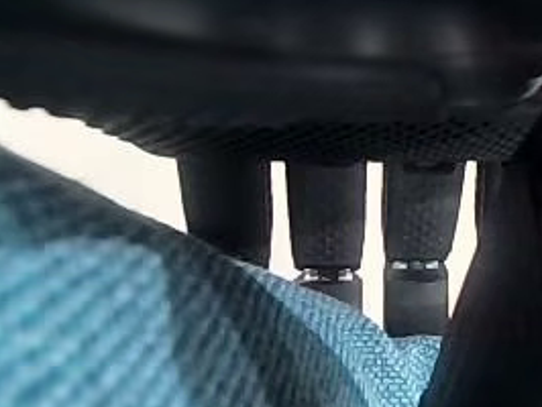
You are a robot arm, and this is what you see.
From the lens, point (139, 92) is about seven centimetres away.
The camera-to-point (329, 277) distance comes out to fifteen centimetres.
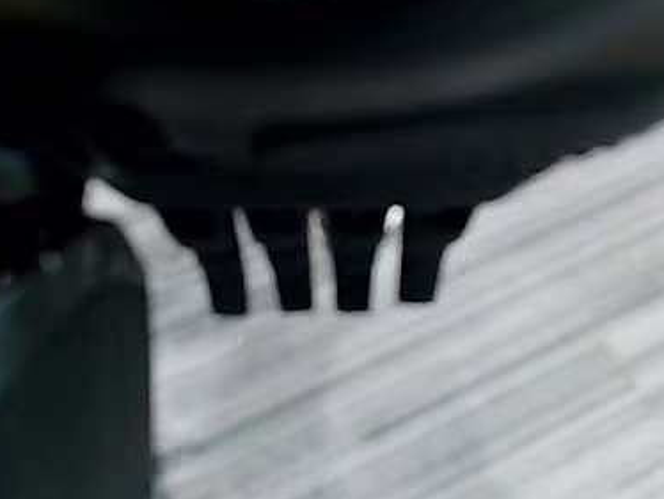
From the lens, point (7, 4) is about five centimetres away.
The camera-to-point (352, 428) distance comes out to fifty-seven centimetres.
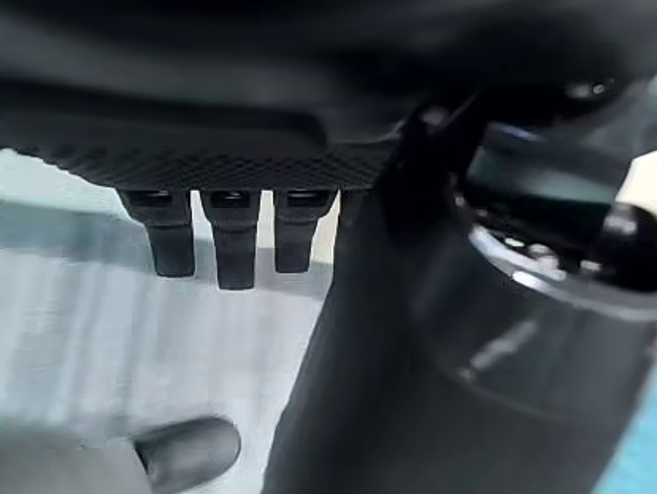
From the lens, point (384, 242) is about seven centimetres away.
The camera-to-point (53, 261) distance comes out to fifty-five centimetres.
